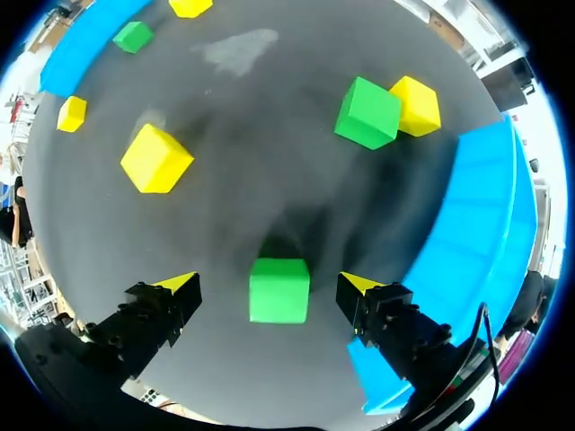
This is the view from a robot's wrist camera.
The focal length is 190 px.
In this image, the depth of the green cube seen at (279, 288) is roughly 9 centimeters.
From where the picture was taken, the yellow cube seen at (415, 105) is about 8 centimeters away.
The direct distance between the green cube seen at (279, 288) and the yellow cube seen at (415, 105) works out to 13 centimeters.
